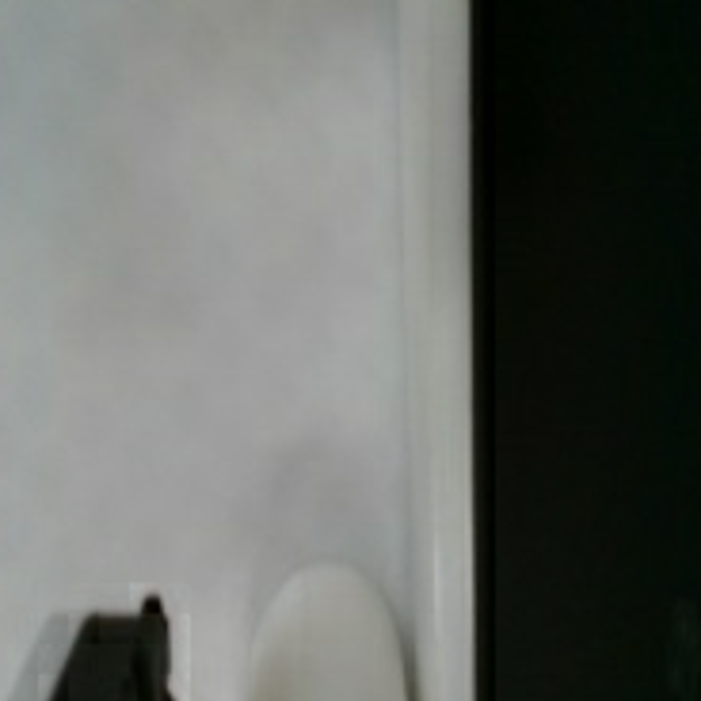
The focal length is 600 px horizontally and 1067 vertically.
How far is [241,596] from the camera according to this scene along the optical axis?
12.2cm

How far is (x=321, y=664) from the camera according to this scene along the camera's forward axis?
10.9cm

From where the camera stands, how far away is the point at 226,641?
12.4cm

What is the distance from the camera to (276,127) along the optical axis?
0.107 metres

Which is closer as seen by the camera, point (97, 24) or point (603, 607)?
point (97, 24)

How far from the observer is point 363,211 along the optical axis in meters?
0.111

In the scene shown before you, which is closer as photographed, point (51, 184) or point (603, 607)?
point (51, 184)

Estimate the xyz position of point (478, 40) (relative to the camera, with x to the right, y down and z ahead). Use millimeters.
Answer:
(23, -32, 108)

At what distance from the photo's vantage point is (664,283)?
12.2cm

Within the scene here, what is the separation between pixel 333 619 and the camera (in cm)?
11.5

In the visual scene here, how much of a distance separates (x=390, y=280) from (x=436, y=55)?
0.025 m

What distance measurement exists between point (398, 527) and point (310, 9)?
5.9 cm

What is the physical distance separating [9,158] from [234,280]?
38mm

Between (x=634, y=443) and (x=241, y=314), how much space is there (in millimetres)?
84

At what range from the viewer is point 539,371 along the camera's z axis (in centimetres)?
12.3

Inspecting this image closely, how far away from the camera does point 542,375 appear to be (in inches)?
4.83

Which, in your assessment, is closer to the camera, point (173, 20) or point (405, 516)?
point (173, 20)

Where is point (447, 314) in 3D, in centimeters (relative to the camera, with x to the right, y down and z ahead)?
(1.7, -0.4, 10.5)

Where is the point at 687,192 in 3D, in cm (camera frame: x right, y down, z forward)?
(6.8, -1.8, 11.8)
